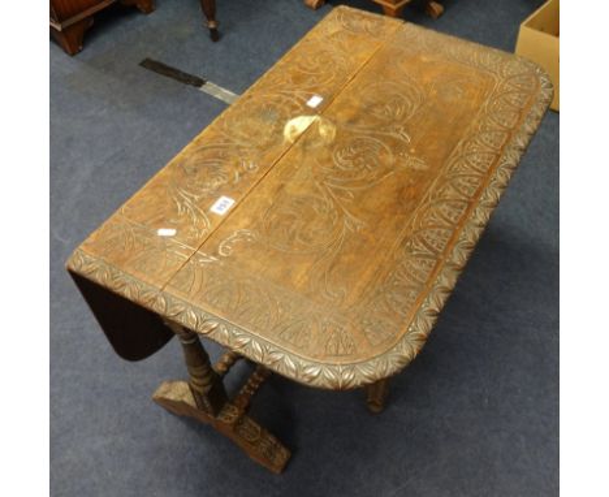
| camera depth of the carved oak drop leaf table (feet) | 5 |
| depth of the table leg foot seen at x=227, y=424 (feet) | 6 |
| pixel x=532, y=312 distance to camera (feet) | 6 |
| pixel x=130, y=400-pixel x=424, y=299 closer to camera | pixel x=424, y=299 |
